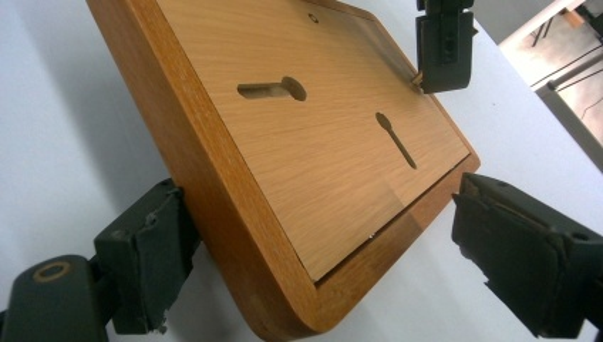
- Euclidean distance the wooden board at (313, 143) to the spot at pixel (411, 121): 8.6 centimetres
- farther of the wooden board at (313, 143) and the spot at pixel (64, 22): the spot at pixel (64, 22)
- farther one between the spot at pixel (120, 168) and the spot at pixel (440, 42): the spot at pixel (440, 42)
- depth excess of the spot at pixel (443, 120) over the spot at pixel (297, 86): 8.6 centimetres
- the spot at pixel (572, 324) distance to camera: 6.4 centimetres
